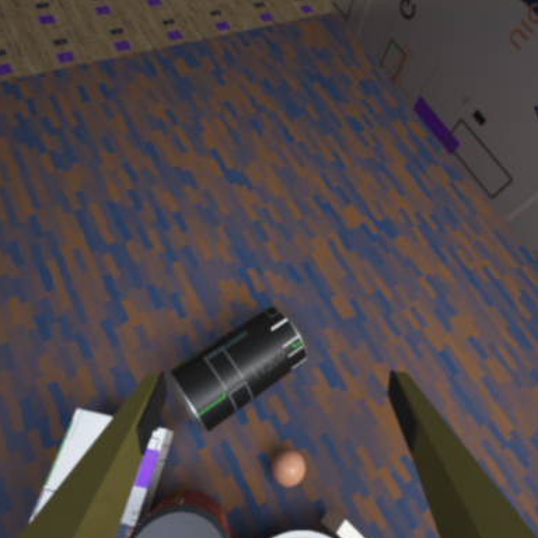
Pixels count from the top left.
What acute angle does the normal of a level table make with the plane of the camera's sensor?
64 degrees
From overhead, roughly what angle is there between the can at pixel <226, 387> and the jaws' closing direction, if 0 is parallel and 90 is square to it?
36 degrees
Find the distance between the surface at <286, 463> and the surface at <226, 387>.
90 mm
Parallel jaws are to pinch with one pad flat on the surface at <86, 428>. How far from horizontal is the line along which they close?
90 degrees
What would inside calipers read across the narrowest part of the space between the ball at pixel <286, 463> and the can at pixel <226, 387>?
54 mm
